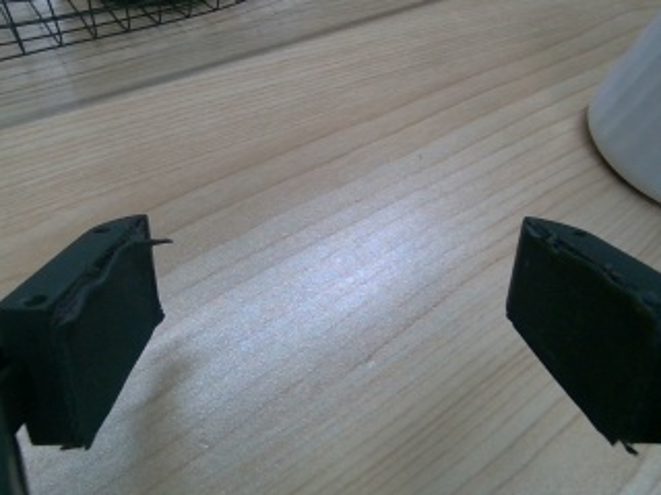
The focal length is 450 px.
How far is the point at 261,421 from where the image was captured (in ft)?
0.386

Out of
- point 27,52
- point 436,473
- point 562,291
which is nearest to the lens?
point 562,291

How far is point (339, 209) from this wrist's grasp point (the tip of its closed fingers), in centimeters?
4.8

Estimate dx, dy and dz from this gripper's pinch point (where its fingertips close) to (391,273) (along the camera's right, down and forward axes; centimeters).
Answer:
(1.6, 0.6, 3.7)

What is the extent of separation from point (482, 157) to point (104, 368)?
0.523 feet

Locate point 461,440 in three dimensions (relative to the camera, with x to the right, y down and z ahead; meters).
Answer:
(0.036, 0.053, 0.126)

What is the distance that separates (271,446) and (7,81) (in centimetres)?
15.9

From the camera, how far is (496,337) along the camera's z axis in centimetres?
14.4

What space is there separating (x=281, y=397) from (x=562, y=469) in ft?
0.264

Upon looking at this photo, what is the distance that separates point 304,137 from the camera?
17.2 centimetres

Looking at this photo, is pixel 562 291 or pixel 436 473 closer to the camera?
pixel 562 291

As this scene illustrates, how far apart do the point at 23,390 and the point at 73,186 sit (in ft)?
0.321

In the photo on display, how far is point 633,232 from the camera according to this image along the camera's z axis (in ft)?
0.589

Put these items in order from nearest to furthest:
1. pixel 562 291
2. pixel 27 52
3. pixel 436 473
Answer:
pixel 562 291 → pixel 436 473 → pixel 27 52

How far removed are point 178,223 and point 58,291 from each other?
0.263ft

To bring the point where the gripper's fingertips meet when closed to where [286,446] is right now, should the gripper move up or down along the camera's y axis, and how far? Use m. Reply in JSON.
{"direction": "down", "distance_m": 0.050}

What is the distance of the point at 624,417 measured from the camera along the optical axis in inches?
2.87

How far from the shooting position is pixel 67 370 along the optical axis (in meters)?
0.062

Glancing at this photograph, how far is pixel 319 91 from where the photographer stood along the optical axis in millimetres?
186

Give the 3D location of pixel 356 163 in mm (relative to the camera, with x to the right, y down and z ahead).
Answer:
(9, -31, 170)

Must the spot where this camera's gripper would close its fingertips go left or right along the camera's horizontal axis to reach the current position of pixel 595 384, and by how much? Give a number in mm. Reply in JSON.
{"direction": "right", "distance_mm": 41}

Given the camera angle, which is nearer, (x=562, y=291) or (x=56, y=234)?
(x=562, y=291)

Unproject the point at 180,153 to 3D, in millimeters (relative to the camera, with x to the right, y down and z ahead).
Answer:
(-53, -33, 156)

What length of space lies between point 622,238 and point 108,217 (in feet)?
0.611

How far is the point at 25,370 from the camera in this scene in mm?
61

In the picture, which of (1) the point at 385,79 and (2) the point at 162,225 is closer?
(2) the point at 162,225

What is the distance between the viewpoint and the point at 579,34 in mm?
249
